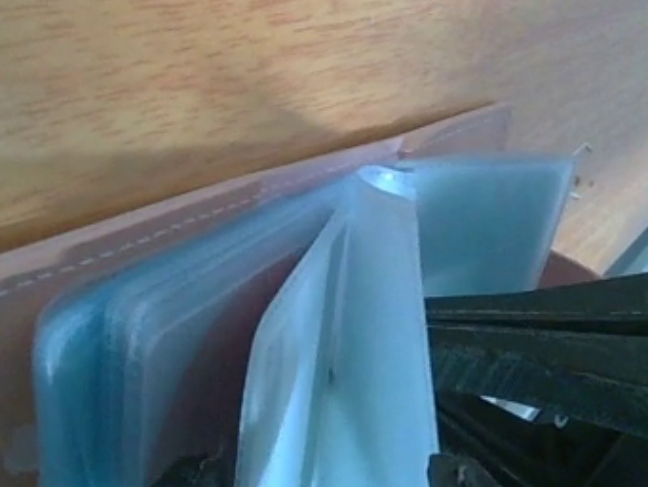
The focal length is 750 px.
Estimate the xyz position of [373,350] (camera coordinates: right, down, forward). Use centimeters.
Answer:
(0.7, 1.6, 11.2)

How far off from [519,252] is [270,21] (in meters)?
0.096

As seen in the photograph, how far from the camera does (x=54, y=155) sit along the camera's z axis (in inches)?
3.41

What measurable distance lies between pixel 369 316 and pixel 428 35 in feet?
0.217

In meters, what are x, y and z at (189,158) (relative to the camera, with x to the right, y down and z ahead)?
(-0.019, -0.012, 0.105)

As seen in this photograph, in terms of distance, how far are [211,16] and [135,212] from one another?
0.093 feet

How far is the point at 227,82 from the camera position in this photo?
10.6 cm

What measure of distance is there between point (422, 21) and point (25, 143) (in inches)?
3.50

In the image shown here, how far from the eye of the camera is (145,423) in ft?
0.295

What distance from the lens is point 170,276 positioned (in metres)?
0.096

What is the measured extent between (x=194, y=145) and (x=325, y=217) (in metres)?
0.029

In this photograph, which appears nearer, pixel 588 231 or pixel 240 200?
pixel 240 200

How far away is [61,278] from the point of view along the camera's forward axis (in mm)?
91

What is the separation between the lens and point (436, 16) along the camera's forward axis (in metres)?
0.150

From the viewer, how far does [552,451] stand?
0.160 metres

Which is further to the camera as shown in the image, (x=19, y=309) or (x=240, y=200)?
(x=240, y=200)

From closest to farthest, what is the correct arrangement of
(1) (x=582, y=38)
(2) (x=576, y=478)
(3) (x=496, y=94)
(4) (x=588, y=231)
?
(2) (x=576, y=478), (3) (x=496, y=94), (1) (x=582, y=38), (4) (x=588, y=231)

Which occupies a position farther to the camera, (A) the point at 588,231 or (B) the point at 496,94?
(A) the point at 588,231

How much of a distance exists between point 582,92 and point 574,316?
0.131 metres

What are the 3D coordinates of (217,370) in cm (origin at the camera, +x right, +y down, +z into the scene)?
(-1.5, 1.7, 10.3)

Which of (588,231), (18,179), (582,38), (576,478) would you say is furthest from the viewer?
(588,231)

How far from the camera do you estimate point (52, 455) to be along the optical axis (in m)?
0.089

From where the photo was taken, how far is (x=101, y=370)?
89mm
